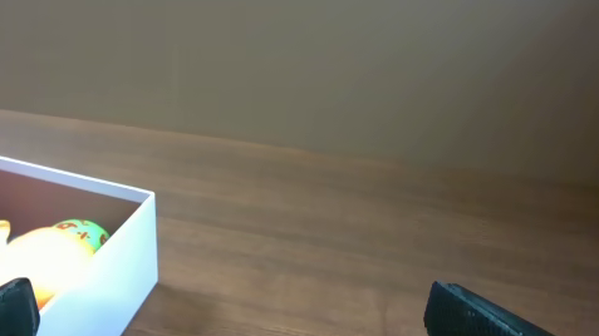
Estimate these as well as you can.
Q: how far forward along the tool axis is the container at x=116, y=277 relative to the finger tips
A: About 14.3 centimeters.
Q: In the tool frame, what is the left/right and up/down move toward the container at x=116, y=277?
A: Left by 8.7 centimeters and down by 12.2 centimeters.
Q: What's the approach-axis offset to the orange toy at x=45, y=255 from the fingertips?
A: 15.8 centimeters.
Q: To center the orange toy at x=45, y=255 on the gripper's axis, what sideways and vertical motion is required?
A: Left by 14.0 centimeters and down by 11.6 centimeters.
